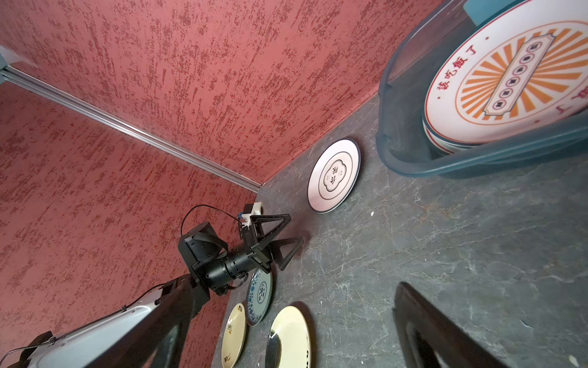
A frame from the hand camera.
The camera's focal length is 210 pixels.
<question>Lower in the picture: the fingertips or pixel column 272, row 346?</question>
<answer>Pixel column 272, row 346 is lower in the picture.</answer>
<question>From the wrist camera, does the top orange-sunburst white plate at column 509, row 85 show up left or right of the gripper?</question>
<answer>From what I can see, right.</answer>
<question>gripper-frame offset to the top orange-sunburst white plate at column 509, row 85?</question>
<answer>Move the gripper 24.6 cm to the right, 7.2 cm up and 18.3 cm forward.</answer>
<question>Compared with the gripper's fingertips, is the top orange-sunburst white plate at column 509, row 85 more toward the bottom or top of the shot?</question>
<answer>The top orange-sunburst white plate at column 509, row 85 is nearer the top of the shot than the gripper's fingertips.</answer>
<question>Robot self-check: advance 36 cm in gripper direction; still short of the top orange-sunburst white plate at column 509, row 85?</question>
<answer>No</answer>
